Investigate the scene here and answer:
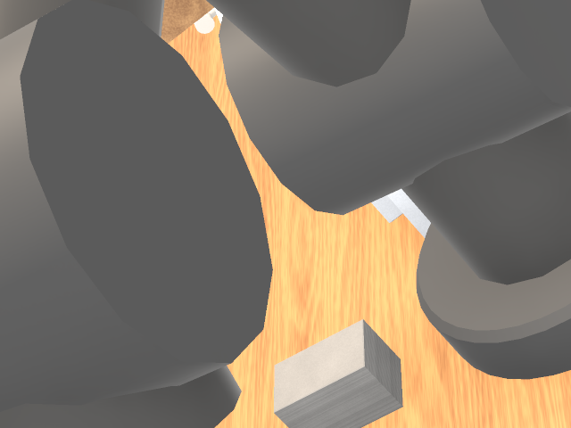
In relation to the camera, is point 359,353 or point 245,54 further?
point 359,353

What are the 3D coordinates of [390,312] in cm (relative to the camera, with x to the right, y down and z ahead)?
(5.2, 4.9, 104.3)

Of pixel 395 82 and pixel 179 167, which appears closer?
pixel 179 167

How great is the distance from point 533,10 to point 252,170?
365 mm

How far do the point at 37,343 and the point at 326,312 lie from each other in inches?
21.00

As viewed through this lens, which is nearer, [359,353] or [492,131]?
[492,131]

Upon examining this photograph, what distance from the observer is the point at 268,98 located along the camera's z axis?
34.52 inches

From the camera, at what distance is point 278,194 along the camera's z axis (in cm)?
118.0

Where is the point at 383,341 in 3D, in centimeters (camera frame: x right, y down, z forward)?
(4.6, 6.0, 100.5)

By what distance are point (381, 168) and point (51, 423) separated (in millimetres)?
339

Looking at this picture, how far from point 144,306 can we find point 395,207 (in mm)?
520

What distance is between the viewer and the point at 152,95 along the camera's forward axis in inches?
23.47

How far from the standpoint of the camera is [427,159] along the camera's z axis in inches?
34.69

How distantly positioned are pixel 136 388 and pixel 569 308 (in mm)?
373

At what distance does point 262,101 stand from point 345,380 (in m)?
0.163

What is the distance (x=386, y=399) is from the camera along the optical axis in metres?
0.984

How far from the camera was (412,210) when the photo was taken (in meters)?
1.040

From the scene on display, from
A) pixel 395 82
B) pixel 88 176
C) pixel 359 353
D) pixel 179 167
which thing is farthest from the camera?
pixel 359 353

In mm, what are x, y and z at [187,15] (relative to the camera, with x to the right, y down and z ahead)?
(-46, -93, 988)

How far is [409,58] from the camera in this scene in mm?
847

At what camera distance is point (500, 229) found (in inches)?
36.00

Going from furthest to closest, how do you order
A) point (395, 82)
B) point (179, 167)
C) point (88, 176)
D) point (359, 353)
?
point (359, 353) > point (395, 82) > point (179, 167) > point (88, 176)

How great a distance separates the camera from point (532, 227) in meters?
0.915
